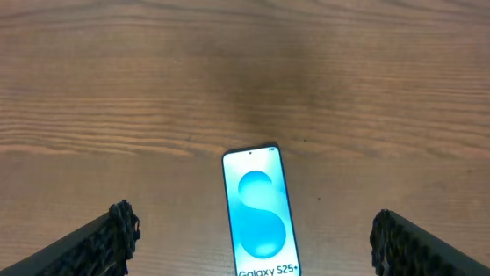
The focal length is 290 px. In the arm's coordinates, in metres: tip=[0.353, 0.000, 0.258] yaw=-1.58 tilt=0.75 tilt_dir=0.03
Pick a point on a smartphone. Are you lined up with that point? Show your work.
Smartphone: pixel (262, 227)
Going straight down, the gripper lands at: (261, 215)
Gap right in the picture ≈ 0.001 m
Gap up in the picture ≈ -0.013 m
Picture right, in the arm's axes = (cos(yaw), sin(yaw)) = (cos(-1.58), sin(-1.58)) = (-0.009, -1.000)
Picture up, in the arm's axes = (-sin(yaw), cos(yaw)) = (1.000, -0.009)
Move = gap right × picture right + gap up × picture up = 0.001 × (-0.009, -1.000) + (-0.013) × (1.000, -0.009) = (-0.013, -0.001) m
New position = tip + move = (0.353, 0.000) + (-0.013, -0.001) = (0.340, -0.001) m
Length of the move = √((-0.013)² + (-0.001)²) = 0.013 m
Lined up (within 0.02 m)? 0.013 < 0.02, so yes
